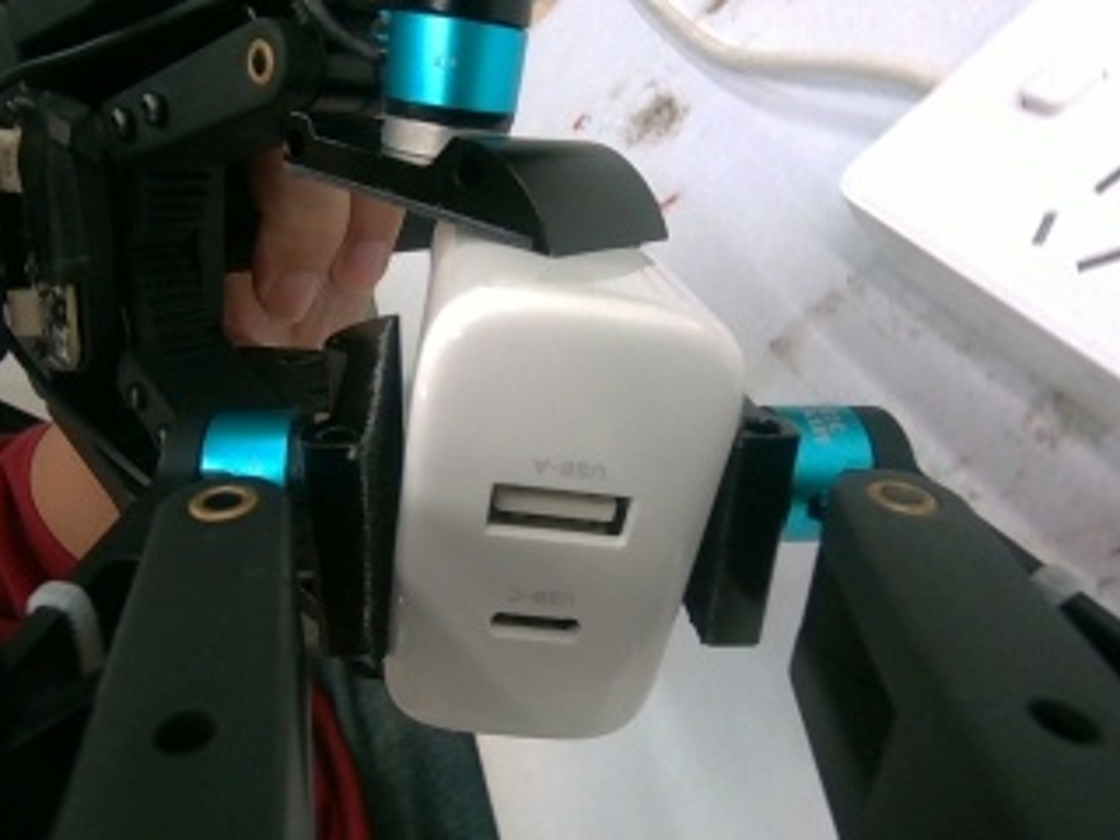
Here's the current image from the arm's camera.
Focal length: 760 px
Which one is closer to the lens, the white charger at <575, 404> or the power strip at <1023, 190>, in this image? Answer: white charger
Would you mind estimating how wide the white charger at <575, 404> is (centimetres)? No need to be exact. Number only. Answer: 3
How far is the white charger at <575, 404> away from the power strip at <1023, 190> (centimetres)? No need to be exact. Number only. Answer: 15
